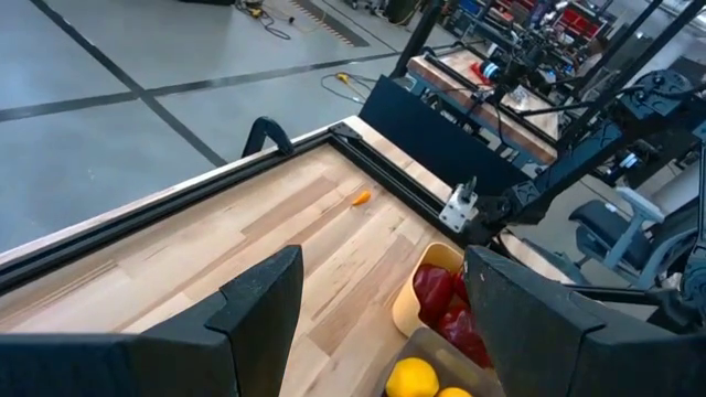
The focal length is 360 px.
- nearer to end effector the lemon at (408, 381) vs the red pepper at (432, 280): lemon
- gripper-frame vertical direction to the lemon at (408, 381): down
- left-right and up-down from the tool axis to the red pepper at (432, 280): 99 mm to the right and 224 mm down
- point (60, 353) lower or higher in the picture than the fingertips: lower
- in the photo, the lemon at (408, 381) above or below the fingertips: below
